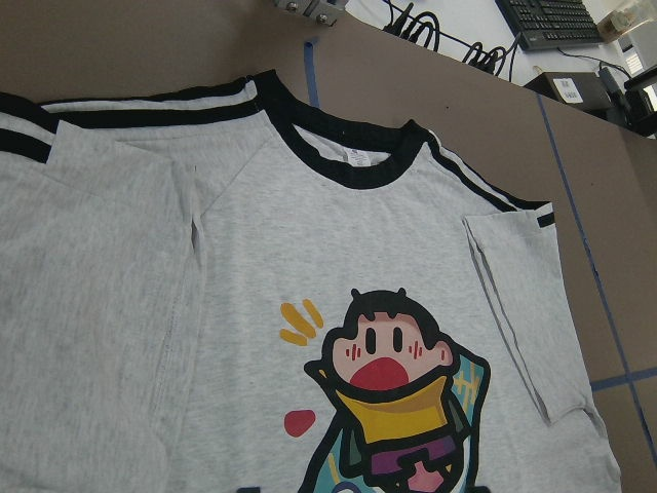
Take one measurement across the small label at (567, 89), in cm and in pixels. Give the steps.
True size: about 5.1 cm
Endpoints: (562, 78), (574, 103)
Size in pixels = sqrt((574 - 562)^2 + (103 - 78)^2) = 28 px
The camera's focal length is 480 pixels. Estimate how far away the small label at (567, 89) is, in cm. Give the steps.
Depth = focal length * true size / size in pixels = 480 * 5.1 / 28 = 87.4 cm
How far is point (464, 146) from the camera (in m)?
0.532
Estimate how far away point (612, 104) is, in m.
0.966
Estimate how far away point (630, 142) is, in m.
0.830
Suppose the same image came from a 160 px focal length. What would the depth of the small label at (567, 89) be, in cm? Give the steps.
Depth = focal length * true size / size in pixels = 160 * 5.1 / 28 = 29.1 cm
